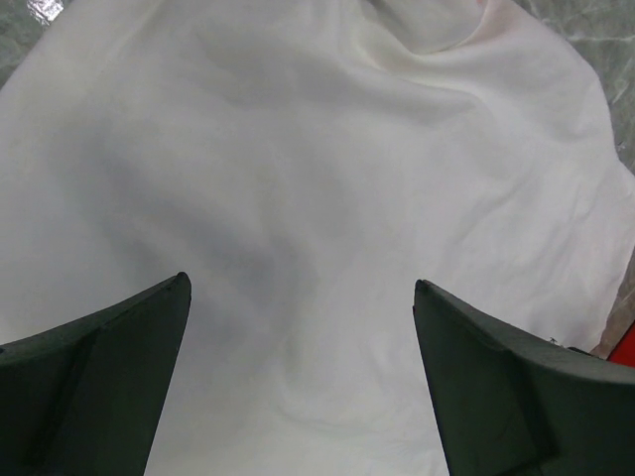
How far forward along the gripper's axis does the white cloth at [294, 153] sit relative to the gripper's fingertips? About 10.9 centimetres
Measure the sideways offset of the white cloth at [294, 153] from the jaws. Left by 0.9 centimetres
